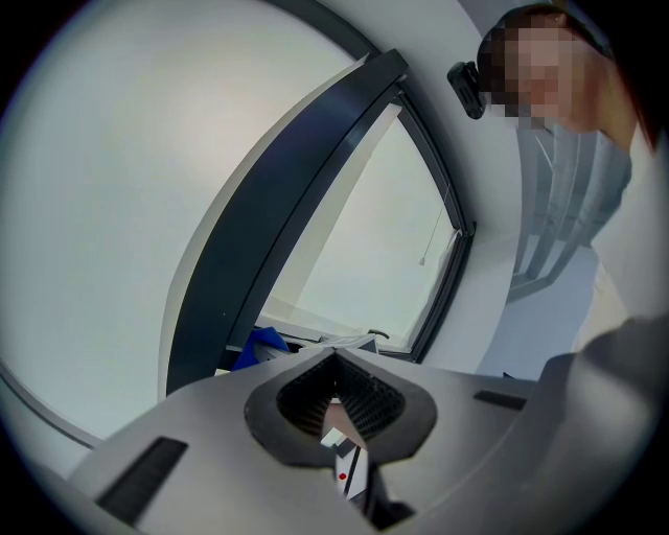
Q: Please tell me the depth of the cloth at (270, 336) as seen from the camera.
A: roughly 23.2 centimetres
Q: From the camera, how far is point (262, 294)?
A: roughly 23.4 centimetres
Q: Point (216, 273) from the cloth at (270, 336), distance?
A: roughly 12.9 centimetres
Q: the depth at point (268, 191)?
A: roughly 18.4 centimetres
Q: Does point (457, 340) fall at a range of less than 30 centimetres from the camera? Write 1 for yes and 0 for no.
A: 0
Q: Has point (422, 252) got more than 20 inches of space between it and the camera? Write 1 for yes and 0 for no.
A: 1
